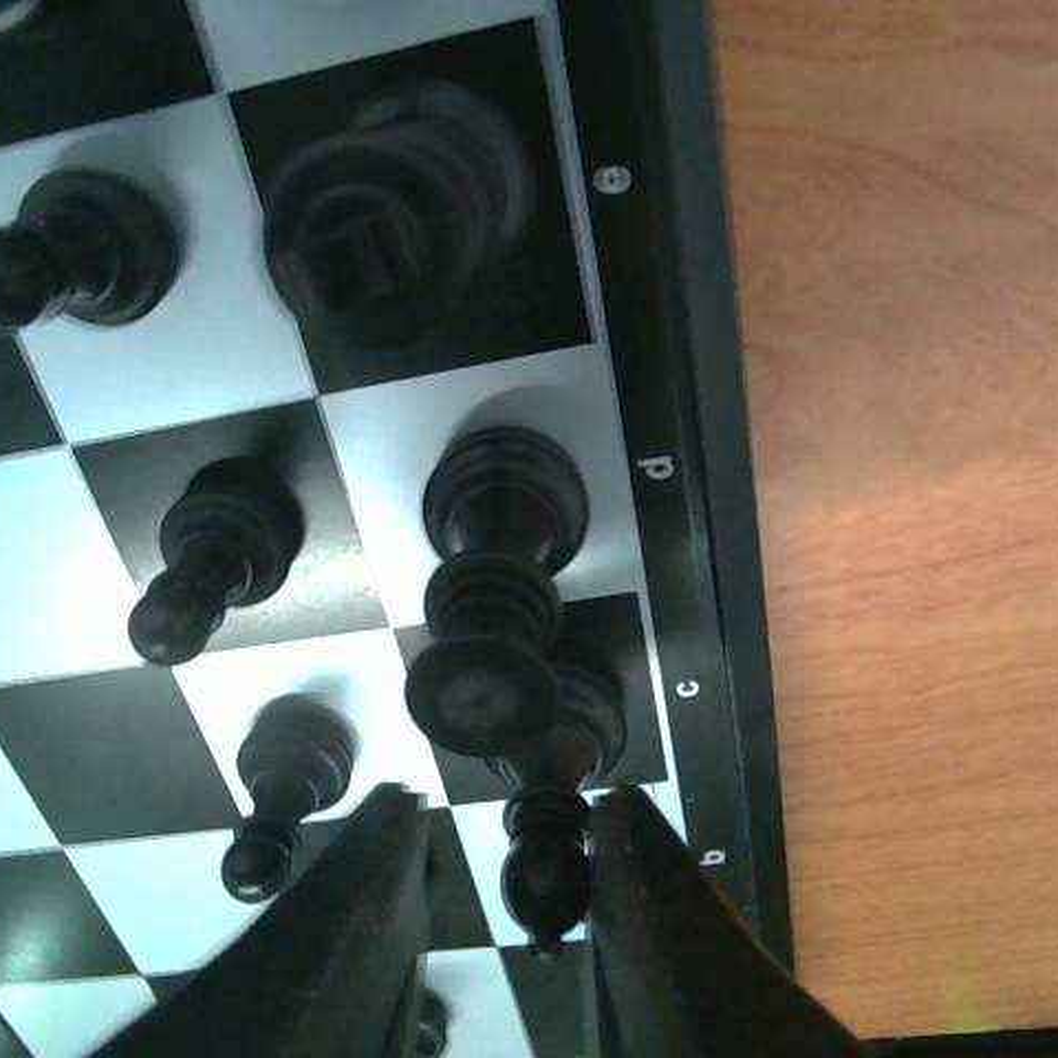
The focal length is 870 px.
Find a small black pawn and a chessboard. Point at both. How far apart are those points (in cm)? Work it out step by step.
Small black pawn: at (232, 534), depth: about 9.8 cm
Chessboard: at (27, 803), depth: about 13.0 cm
Difference in the image plane: about 5.9 cm
Depth difference = 13.0 - 9.8 = 3.2 cm
Total distance = sqrt(difference in the image plane^2 + depth difference^2) = sqrt(5.9^2 + 3.2^2) = 6.7 cm
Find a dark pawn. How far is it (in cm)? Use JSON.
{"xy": [87, 252], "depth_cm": 8.0}
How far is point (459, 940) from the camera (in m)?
0.139
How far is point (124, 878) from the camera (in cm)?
13.7
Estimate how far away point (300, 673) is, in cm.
11.6
